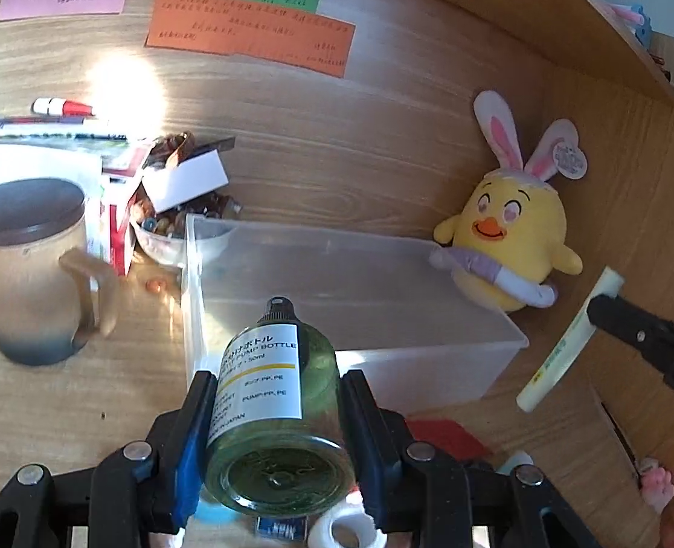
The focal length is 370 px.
**ok so pixel (333, 298) and pixel (80, 480), which one is further away from the camera in this shot**
Pixel (333, 298)

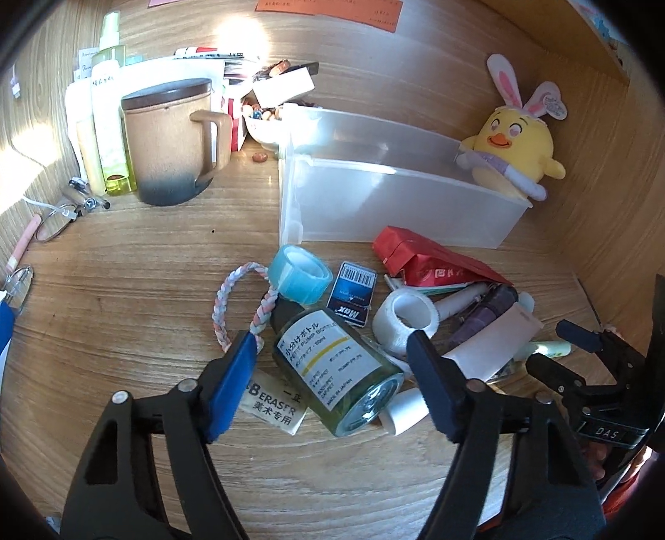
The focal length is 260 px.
**ok so pixel (517, 395) and pixel (238, 450), which one is further away from the camera in this shot**
Pixel (517, 395)

